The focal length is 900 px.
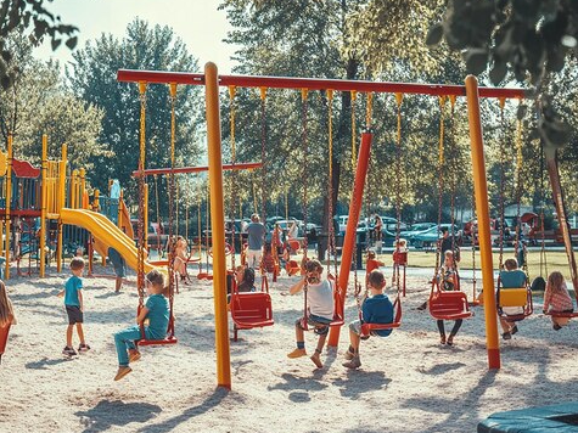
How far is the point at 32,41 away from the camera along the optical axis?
6.07 meters

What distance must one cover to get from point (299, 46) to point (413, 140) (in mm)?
5484

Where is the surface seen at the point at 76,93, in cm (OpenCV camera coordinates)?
(-1479, -858, 6198)

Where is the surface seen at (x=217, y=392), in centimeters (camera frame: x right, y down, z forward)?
(-75, 184, 935)

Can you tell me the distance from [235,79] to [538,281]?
9.76m

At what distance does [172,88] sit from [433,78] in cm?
2461

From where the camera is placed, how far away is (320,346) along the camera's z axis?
11.1m

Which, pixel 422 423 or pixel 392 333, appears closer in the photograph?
pixel 422 423

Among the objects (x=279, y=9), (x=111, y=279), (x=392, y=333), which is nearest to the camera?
(x=392, y=333)

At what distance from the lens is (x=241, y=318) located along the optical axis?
10565 mm

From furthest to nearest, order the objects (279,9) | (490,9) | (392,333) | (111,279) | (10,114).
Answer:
(10,114), (279,9), (111,279), (392,333), (490,9)

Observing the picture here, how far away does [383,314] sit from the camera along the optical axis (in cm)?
1068

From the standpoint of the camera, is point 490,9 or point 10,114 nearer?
point 490,9

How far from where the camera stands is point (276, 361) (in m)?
11.6

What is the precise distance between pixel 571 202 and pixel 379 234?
65.4 ft

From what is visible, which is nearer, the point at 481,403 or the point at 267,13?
the point at 481,403

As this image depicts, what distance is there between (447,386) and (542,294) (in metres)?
11.8

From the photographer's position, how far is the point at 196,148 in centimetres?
6210

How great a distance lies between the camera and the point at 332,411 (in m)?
8.90

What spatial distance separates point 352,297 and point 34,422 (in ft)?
42.2

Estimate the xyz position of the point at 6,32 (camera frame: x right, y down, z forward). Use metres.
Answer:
(-1.77, -1.15, 5.57)

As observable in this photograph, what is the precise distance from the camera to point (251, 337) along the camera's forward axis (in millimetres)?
13721

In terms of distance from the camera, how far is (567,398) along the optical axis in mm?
9319
